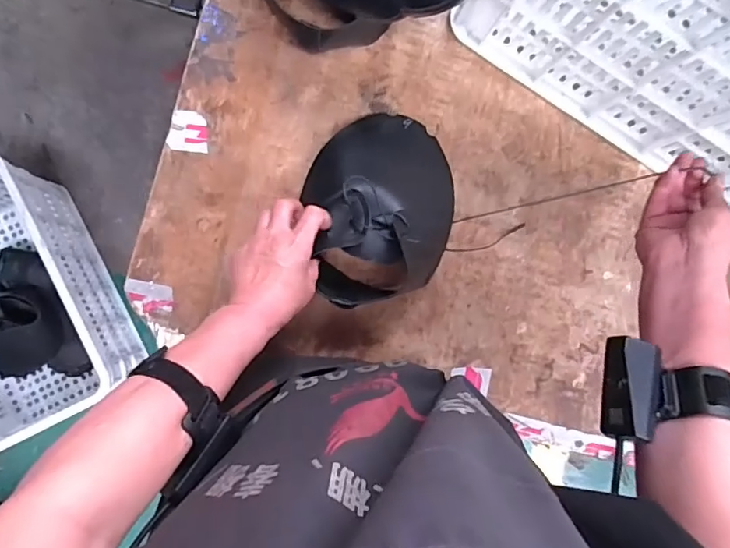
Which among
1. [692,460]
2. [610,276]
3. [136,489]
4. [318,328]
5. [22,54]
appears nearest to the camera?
[136,489]

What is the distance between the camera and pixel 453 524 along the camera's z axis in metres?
0.165

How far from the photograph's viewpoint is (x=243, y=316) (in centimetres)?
42.6

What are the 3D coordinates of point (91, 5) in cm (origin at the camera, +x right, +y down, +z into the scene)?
(-67.3, -66.1, 120.8)

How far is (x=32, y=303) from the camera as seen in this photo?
3.373ft

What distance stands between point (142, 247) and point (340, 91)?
298mm

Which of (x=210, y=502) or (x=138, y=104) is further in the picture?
(x=138, y=104)

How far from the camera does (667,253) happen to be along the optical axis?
0.436 meters

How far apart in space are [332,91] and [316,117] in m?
0.038

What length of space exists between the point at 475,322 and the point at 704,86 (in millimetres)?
332

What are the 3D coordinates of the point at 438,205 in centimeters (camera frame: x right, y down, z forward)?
(8.8, -8.4, 62.0)

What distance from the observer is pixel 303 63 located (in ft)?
1.985

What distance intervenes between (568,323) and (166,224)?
49.6 cm

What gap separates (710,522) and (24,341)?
122.3 centimetres

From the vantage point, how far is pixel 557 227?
0.648 metres

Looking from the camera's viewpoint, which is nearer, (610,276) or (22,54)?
(610,276)

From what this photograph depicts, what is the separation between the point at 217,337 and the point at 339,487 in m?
0.191

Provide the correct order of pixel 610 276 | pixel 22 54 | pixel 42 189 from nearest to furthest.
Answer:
pixel 610 276, pixel 42 189, pixel 22 54

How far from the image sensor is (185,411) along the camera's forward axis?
34.3cm

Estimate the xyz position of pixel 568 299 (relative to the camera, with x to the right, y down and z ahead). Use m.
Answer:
(0.250, 0.031, 0.638)

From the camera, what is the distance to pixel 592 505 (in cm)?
27.1

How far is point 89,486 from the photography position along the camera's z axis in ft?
0.875

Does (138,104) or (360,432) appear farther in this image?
(138,104)
